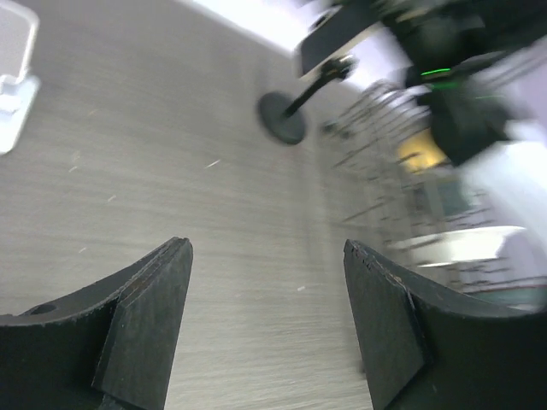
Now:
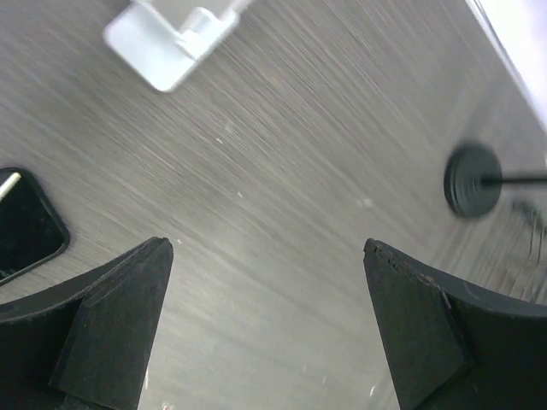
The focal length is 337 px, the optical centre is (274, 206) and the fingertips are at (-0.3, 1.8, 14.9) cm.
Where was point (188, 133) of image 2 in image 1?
[45, 173]
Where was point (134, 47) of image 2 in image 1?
out of view
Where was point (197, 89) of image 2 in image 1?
[33, 140]
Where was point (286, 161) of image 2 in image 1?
[137, 161]
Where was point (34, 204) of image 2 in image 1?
out of view
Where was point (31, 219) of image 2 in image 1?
out of view
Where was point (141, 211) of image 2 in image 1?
[38, 241]
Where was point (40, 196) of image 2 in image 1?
out of view
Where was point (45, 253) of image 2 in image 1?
out of view
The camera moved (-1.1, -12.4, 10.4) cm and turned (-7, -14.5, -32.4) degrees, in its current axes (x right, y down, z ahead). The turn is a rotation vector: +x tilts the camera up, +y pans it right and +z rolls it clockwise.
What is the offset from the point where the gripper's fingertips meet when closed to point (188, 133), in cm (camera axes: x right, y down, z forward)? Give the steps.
In image 1: (45, 173)
Lens distortion: small
Corrected for the turn = (45, 173) rotated by (7, 14.5, 32.4) degrees = (201, 51)
Shift in y = 51 - 133 = -82 px
Pixels from centre = 51 - 206 = -155 px
Depth = (focal length * move down - pixels from centre * move ahead) / shift = (337 * (-12.4) - (-155) * 10.4) / (-82) = (-4178.8 - (-1612)) / (-82) = -2566.8 / (-82) = 31.3 cm
Right of the camera = (x - centre x) * depth / focal length = (188 - 274) * 31.3 / 337 = -8.0 cm
Down from the camera = (y - centre y) * depth / focal length = (133 - 206) * 31.3 / 337 = -6.8 cm
From the fingertips = (right, down, depth) - fingertips = (-8.0, -6.8, 31.3) - (-0.3, 1.8, 14.9) = (-7.7, -8.6, 16.4) cm
Between the fingers? no
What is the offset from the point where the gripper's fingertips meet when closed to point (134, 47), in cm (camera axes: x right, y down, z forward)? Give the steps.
In image 1: out of view, so can't triangulate
Depth ≈ 27.6 cm
Right of the camera ≈ -11.6 cm
Down from the camera ≈ -13.2 cm
From the fingertips = (right, down, depth) - fingertips = (-11.6, -13.2, 27.6) - (-0.3, 1.8, 14.9) = (-11.3, -15.0, 12.7) cm
Between the fingers? no
